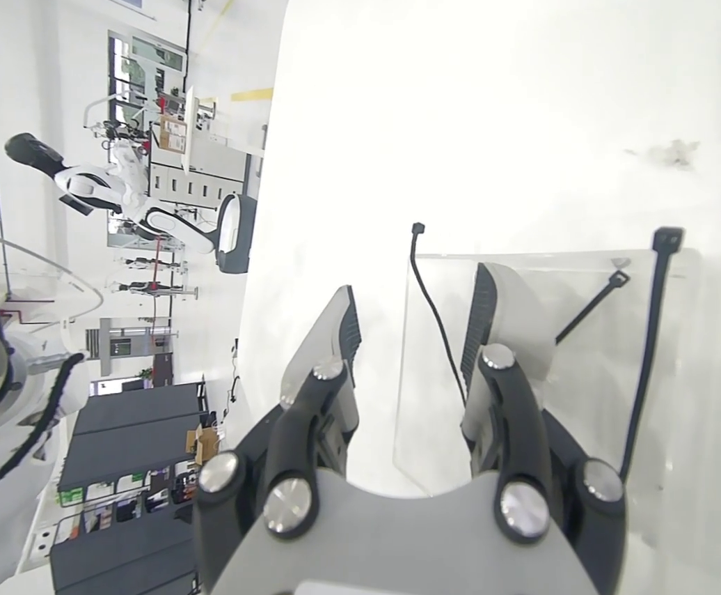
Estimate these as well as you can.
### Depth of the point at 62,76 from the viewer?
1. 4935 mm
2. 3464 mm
1

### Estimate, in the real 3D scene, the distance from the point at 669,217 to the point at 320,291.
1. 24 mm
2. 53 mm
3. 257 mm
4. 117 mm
3

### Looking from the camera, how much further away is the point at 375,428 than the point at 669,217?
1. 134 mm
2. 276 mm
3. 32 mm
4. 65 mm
1

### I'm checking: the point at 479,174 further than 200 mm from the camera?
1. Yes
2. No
2

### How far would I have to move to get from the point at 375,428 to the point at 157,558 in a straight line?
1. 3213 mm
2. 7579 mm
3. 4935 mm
3

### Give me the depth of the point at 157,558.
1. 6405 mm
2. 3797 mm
2

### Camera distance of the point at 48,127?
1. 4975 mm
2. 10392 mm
1

